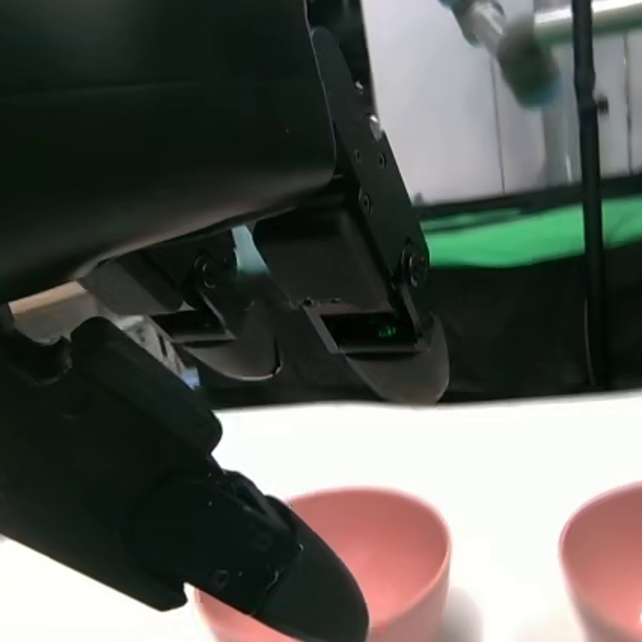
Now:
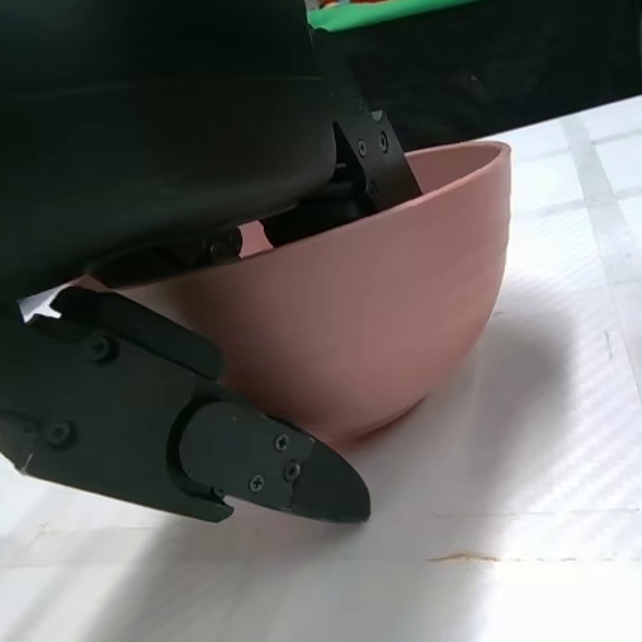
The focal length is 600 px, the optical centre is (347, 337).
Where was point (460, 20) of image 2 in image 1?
[455, 279]
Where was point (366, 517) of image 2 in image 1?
out of view
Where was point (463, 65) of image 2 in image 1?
[454, 312]
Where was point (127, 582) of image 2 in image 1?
out of view
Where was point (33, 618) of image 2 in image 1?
out of view
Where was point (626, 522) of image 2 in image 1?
out of view
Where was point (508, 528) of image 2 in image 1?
out of view
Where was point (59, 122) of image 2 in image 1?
on the gripper
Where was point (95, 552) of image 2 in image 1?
out of view
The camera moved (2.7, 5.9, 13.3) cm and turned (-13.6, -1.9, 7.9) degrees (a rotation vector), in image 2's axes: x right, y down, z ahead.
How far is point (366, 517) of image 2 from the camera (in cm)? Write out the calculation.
Match in image 1: out of view, so can't triangulate
Estimated depth: about 13.7 cm
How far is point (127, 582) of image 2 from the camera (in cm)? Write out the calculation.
Match in image 1: out of view, so can't triangulate
Estimated depth: about 14.9 cm
